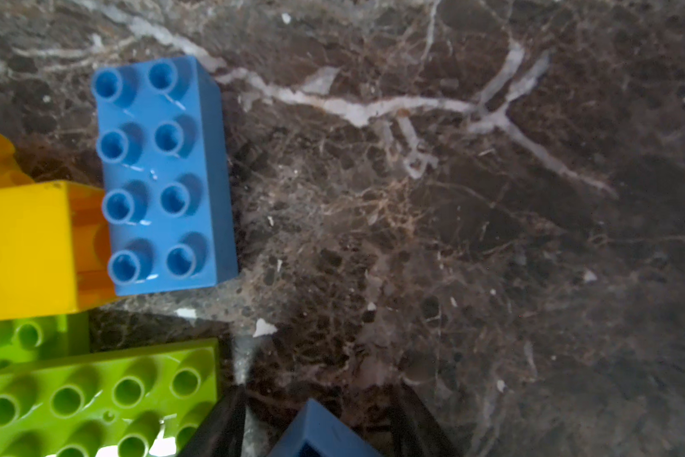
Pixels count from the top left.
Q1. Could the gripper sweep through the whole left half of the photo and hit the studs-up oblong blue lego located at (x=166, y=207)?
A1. yes

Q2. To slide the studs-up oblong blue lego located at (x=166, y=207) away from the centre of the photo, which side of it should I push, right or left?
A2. right

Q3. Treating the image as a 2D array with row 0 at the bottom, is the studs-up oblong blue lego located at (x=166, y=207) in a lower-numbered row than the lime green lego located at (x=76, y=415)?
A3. no

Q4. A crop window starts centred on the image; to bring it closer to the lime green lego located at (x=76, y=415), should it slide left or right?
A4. left

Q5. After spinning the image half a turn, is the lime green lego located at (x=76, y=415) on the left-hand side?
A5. no

